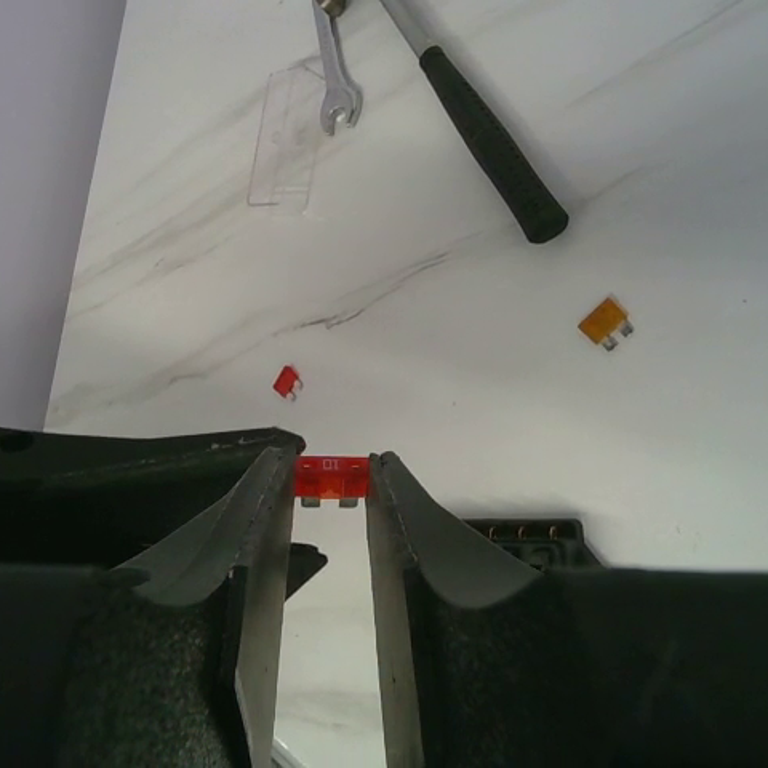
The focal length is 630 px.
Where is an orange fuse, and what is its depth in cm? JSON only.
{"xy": [608, 320], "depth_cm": 28.2}
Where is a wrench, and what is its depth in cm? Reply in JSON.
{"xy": [335, 72], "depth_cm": 41.0}
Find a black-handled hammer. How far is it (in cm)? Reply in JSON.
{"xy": [482, 130], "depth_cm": 32.0}
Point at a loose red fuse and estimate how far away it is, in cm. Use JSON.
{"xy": [287, 383], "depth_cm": 41.9}
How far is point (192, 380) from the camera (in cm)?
49.7
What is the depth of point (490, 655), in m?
0.04
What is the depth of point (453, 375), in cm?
33.6
